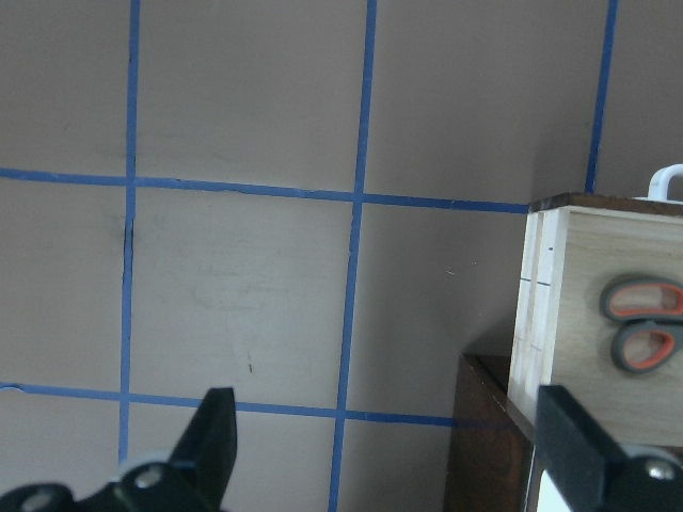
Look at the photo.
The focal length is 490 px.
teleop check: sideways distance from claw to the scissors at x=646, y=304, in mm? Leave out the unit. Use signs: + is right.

+232

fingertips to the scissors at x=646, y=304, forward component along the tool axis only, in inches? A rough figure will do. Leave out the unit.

9

